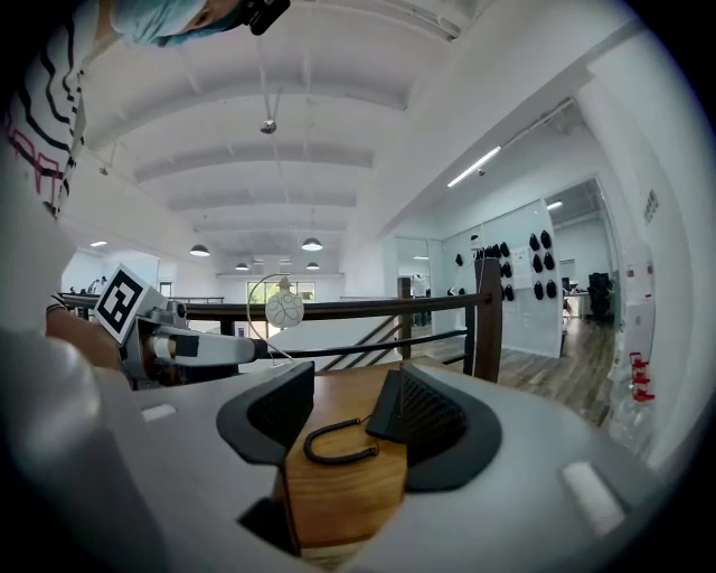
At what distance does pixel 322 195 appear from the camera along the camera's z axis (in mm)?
4028

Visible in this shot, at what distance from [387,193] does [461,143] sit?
160.7 centimetres

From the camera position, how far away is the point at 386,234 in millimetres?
3285

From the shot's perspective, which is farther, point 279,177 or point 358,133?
point 279,177

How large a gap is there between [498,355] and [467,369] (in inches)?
13.16

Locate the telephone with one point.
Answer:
(383, 406)

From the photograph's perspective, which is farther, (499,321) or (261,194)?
(261,194)

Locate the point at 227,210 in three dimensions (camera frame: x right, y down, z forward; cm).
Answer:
(-349.0, -191.2, 374.0)

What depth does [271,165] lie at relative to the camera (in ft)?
9.31

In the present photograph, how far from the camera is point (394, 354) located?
2434 millimetres

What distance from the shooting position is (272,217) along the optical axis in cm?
455.5

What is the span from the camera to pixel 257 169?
9.387ft

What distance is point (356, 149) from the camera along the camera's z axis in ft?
9.19

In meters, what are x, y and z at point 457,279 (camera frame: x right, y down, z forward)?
(2.328, -0.053, 3.593)

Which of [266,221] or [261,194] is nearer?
[261,194]

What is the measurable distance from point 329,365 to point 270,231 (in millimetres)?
4479

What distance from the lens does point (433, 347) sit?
306.4 cm

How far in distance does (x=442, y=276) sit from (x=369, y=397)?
4.24 m
